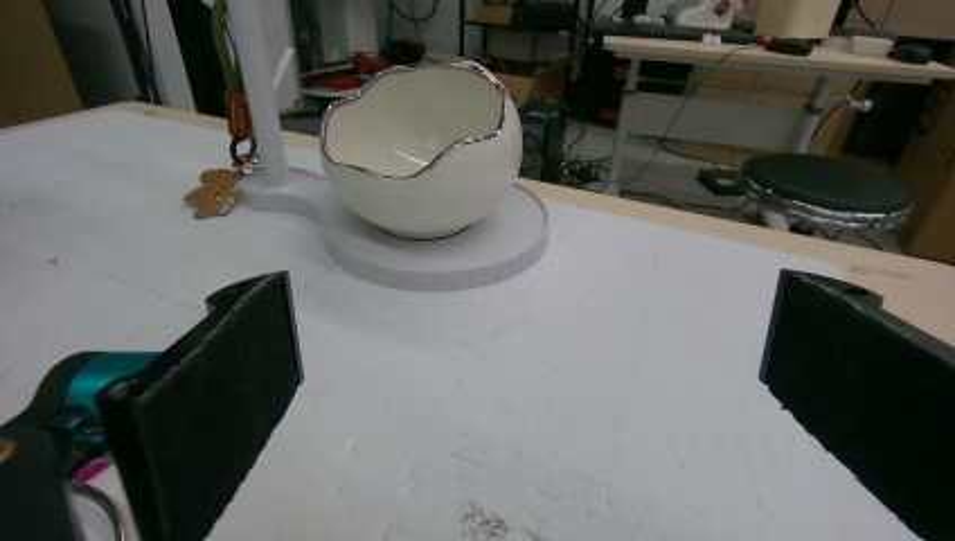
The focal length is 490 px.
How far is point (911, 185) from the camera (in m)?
1.80
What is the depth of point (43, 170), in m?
0.44
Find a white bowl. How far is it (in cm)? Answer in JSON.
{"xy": [422, 143], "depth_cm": 37.3}
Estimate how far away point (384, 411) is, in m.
0.23
